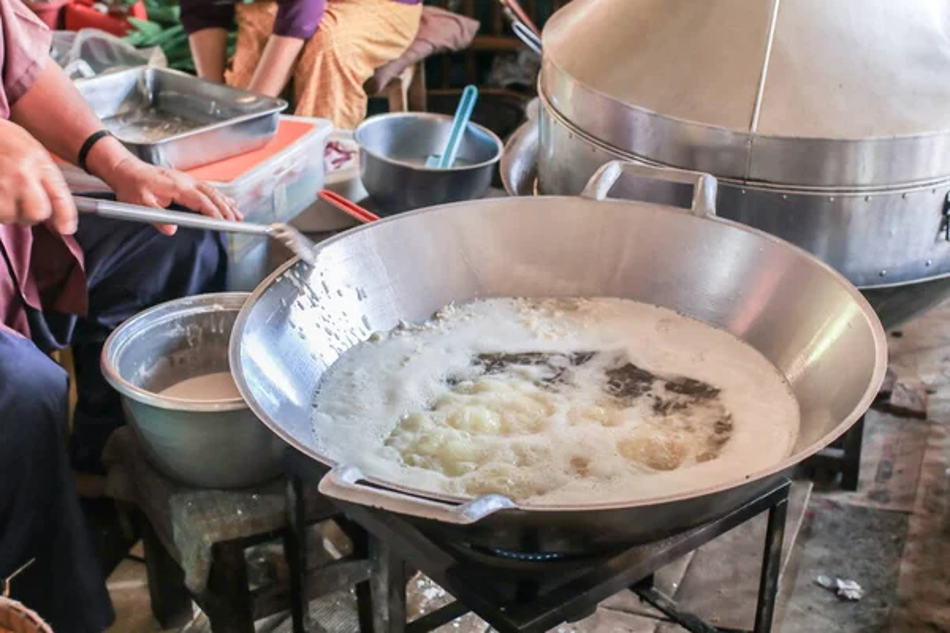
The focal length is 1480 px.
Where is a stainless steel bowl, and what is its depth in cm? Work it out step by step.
Location: (187, 421)
Edge pixels: (149, 310), (231, 486)
Size in the image = √((231 − 149)² + (486 − 310)²) = 194 px
Real size ≈ 19.6 cm
Depth = focal length × real size ÷ size in the image = 1480 × 19.6 ÷ 194 = 149.5 cm
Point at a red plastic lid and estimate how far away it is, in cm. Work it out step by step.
Location: (257, 155)
Edge pixels: (198, 179), (314, 124)
Size in the image = √((314 − 198)² + (179 − 124)²) = 128 px
Real size ≈ 16.5 cm
Depth = focal length × real size ÷ size in the image = 1480 × 16.5 ÷ 128 = 190.8 cm
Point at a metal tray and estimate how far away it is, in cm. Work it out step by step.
Location: (181, 116)
Edge pixels: (86, 100), (276, 132)
Size in the image = √((276 − 86)² + (132 − 100)²) = 193 px
Real size ≈ 26.2 cm
Depth = focal length × real size ÷ size in the image = 1480 × 26.2 ÷ 193 = 200.9 cm
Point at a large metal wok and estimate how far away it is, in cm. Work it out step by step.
Location: (562, 268)
Edge pixels: (235, 339), (881, 329)
Size in the image = √((881 − 235)² + (339 − 329)²) = 646 px
Real size ≈ 62.1 cm
Depth = focal length × real size ÷ size in the image = 1480 × 62.1 ÷ 646 = 142.3 cm
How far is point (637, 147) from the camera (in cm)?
157.3
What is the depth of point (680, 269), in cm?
147.0
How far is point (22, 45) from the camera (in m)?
1.609
